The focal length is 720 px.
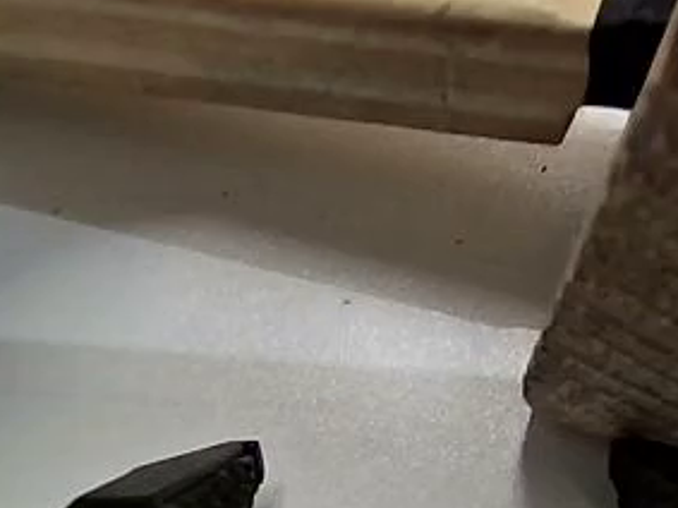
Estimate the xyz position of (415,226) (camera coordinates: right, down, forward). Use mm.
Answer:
(13, -4, 126)

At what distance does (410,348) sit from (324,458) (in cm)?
2.2

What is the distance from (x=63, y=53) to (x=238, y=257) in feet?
0.128

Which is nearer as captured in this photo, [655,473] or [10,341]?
[655,473]

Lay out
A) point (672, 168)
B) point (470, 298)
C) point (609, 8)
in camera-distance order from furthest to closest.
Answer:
1. point (470, 298)
2. point (609, 8)
3. point (672, 168)

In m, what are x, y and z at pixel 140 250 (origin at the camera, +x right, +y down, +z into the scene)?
(-0.034, 0.000, 0.131)

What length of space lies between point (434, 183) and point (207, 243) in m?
0.041

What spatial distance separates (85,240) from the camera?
13.4 centimetres

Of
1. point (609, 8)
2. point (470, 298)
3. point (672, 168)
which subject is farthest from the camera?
point (470, 298)

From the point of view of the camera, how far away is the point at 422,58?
98 mm

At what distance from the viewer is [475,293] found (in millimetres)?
117

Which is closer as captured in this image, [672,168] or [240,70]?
[672,168]

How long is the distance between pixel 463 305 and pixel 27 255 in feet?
0.248

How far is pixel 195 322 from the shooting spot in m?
0.121

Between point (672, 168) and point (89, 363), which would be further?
point (89, 363)

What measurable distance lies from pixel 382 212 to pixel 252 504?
5.5 centimetres

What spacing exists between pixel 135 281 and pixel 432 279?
50 millimetres

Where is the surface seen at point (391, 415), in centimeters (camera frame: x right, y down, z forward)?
(0.8, 2.4, 10.6)

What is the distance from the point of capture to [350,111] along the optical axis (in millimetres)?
112

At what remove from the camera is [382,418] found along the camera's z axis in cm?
10.5

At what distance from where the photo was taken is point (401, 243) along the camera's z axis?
125mm

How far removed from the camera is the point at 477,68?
95 mm

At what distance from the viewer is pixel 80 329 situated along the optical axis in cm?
12.3
